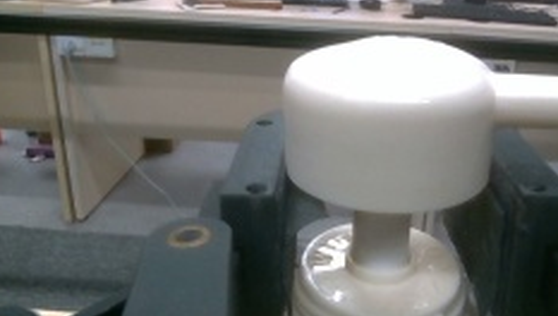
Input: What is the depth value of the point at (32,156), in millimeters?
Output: About 2297 mm.
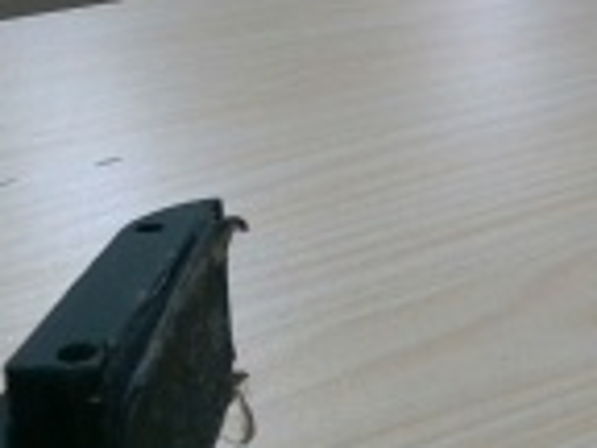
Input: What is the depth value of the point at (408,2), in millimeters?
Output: About 452 mm.
